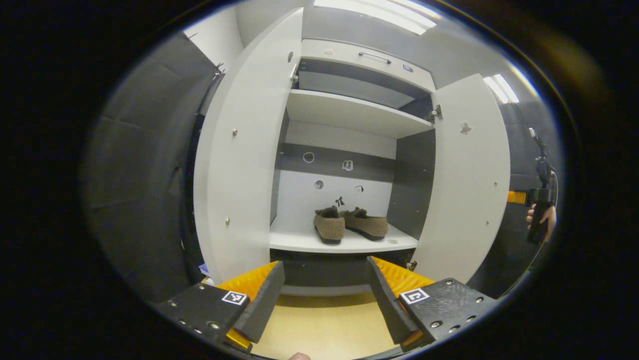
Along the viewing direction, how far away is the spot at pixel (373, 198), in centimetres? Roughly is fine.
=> Approx. 67 centimetres.
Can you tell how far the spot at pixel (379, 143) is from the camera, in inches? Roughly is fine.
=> Approx. 25 inches.
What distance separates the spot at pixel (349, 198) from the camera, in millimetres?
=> Approx. 652 millimetres.
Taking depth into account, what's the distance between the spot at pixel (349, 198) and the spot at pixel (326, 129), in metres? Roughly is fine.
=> Approx. 0.33 metres.
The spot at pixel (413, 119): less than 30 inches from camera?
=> Yes.
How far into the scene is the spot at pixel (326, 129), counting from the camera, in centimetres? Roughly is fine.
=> Approx. 60 centimetres.
